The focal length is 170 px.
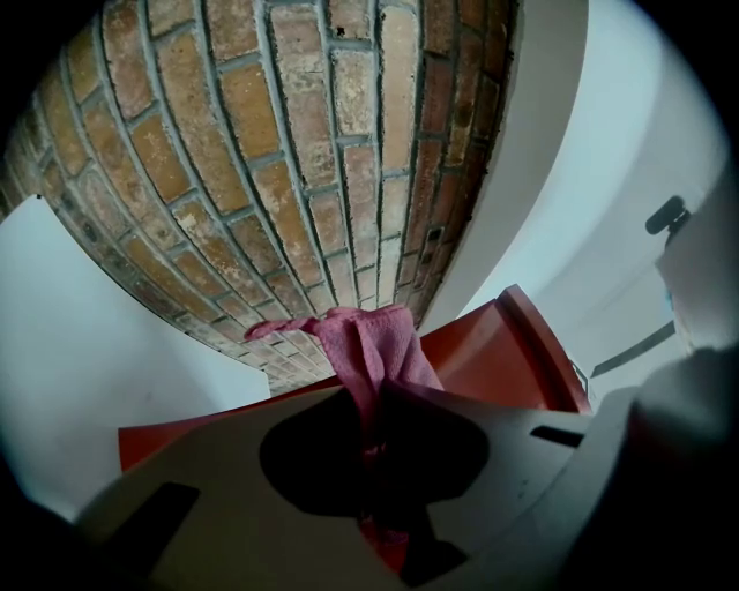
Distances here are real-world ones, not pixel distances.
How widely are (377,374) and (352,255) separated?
0.280m

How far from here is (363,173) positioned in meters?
0.223

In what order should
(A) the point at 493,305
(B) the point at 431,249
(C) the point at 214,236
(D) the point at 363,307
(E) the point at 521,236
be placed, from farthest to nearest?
(D) the point at 363,307 → (B) the point at 431,249 → (E) the point at 521,236 → (C) the point at 214,236 → (A) the point at 493,305

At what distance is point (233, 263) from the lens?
24.3cm

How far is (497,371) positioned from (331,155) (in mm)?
299

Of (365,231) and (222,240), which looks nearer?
(222,240)

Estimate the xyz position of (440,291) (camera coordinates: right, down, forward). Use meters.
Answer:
(0.237, -0.018, 0.542)

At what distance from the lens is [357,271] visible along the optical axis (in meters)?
0.389

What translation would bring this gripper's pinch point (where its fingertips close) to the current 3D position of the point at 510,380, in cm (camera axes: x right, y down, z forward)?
(11.0, 1.5, 0.1)

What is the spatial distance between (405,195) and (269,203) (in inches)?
8.69

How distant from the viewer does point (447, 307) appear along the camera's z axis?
0.520 m

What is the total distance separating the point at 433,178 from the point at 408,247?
6.26 inches

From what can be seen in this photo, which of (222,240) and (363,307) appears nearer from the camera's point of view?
(222,240)

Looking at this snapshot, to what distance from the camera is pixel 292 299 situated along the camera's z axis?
0.372 metres

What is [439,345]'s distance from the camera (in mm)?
134

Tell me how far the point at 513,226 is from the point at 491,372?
0.268m

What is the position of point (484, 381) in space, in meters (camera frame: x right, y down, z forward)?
(0.091, 0.067, 0.114)

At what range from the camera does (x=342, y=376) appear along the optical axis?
96mm

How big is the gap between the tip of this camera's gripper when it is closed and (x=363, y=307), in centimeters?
41.4

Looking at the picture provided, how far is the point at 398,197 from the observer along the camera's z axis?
0.277 metres

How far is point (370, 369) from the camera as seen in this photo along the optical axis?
9.9 centimetres

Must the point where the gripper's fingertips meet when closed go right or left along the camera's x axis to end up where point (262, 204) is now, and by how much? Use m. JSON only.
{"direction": "left", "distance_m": 0.151}

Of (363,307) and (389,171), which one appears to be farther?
(363,307)

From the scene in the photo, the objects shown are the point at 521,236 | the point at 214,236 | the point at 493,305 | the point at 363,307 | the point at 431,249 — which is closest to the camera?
the point at 493,305

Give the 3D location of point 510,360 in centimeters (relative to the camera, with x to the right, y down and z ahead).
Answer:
(12.3, 5.5, 12.0)

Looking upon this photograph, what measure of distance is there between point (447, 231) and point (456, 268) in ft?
0.332

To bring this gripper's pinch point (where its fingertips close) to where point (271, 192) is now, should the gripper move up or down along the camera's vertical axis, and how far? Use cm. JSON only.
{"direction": "up", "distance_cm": 19.3}
